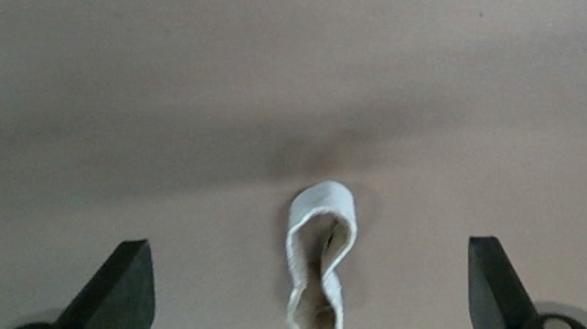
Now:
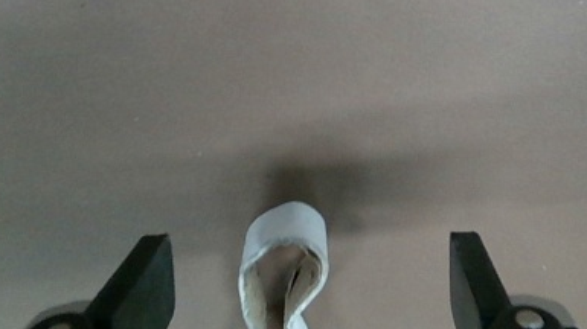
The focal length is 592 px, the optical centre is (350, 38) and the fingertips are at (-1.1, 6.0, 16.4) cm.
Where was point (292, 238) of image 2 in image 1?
[327, 210]
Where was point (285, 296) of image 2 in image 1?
[322, 255]
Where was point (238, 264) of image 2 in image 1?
[286, 228]
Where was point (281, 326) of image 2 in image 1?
[318, 280]
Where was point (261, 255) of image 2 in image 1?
[303, 222]
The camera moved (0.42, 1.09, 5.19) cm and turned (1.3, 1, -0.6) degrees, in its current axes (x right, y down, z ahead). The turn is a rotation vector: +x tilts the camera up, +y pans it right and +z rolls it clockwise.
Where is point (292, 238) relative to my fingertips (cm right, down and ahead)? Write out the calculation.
In image 1: (327, 210)
Lens distortion: small
Without the rotation = (327, 210) rotated by (-1.3, -1, 0.6) degrees = (315, 225)
Parallax in x = 315 − 292 = 23 px
Pixels from centre = 315 − 350 = -35 px
Depth = (focal length × move right − pixels from centre × move ahead) / parallax = (592 × 0.42 − (-35) × 5.19) / 23 = (248.64 − (-181.65)) / 23 = 430.29 / 23 = 18.7 cm
Right of the camera = (x − centre x) × depth / focal length = (292 − 350) × 18.7 / 592 = -1.8 cm
Down from the camera = (y − centre y) × depth / focal length = (238 − 38) × 18.7 / 592 = 6.3 cm
Offset = (right, down, depth) − fingertips = (-1.8, 6.3, 18.7) − (-1.1, 6.0, 16.4) = (-0.7, 0.3, 2.3) cm
Would the fingertips close on that exact spot? no
